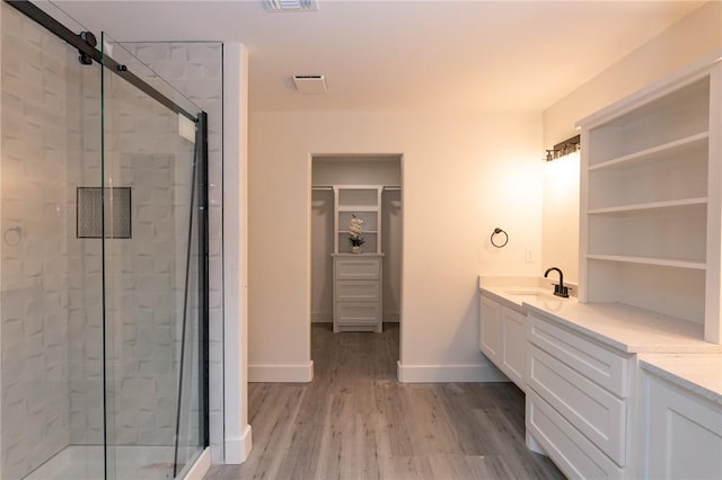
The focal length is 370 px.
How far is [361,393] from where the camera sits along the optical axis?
3082mm

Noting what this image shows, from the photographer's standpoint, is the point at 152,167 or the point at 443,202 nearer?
the point at 152,167

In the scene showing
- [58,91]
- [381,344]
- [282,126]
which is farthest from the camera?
[381,344]

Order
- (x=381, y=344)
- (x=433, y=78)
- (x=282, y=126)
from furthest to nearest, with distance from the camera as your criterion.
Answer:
(x=381, y=344) → (x=282, y=126) → (x=433, y=78)

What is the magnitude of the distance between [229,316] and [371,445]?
47.8 inches

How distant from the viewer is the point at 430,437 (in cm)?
241

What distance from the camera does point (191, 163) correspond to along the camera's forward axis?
82.3 inches

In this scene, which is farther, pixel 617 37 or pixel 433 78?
pixel 433 78

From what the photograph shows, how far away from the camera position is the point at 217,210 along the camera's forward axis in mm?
2166

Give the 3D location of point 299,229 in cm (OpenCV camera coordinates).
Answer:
(-55, -10, 329)

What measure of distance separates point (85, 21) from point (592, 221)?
3089 mm

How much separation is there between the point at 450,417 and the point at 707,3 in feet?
9.06

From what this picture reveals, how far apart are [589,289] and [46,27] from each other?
115 inches

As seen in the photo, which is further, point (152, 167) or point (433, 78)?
point (433, 78)

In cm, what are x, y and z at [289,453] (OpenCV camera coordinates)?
(-44, 131, 224)

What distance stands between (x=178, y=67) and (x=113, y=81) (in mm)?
554

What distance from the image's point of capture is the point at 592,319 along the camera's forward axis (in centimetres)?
180

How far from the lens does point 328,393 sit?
10.1 ft

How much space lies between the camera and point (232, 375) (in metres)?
2.14

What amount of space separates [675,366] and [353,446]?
176 centimetres

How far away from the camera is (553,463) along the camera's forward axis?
214 cm

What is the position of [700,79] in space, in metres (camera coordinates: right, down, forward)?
(1.40, -0.67, 1.51)

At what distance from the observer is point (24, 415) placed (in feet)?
5.97
